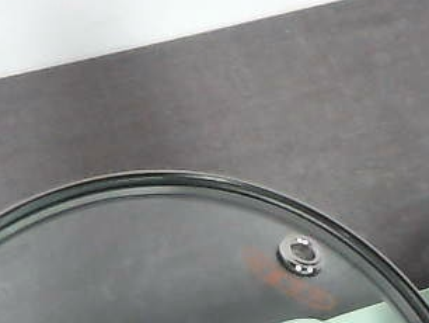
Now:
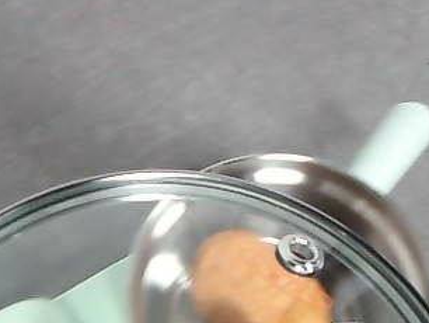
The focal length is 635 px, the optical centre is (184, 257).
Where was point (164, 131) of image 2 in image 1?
[422, 189]
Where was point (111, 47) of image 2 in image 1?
[382, 99]
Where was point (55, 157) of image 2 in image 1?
[315, 190]
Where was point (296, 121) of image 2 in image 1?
out of view
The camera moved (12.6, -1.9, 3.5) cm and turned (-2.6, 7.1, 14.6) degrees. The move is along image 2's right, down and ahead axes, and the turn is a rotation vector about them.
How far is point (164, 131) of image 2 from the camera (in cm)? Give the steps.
Same point in image 1: (422, 189)
Lens distortion: small
With the camera's turn undone = (422, 189) rotated by (2.6, -7.1, -14.6) degrees = (311, 116)
Parallax in x = 311 - 164 = 147 px
Pixels from centre = 311 - 184 = 127 px
Depth = (focal length * move right - pixels from centre * move ahead) / parallax = (635 * 12.6 - 127 * 3.5) / 147 = (8001 - 444.5) / 147 = 7556.5 / 147 = 51.4 cm
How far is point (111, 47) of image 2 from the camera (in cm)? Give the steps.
Same point in image 1: (382, 99)
Lens distortion: small
With the camera's turn undone = (382, 99) rotated by (2.6, -7.1, -14.6) degrees = (253, 38)
Parallax in x = 253 - 111 = 142 px
Pixels from centre = 253 - 184 = 69 px
Depth = (focal length * move right - pixels from centre * move ahead) / parallax = (635 * 12.6 - 69 * 3.5) / 142 = (8001 - 241.5) / 142 = 7759.5 / 142 = 54.6 cm
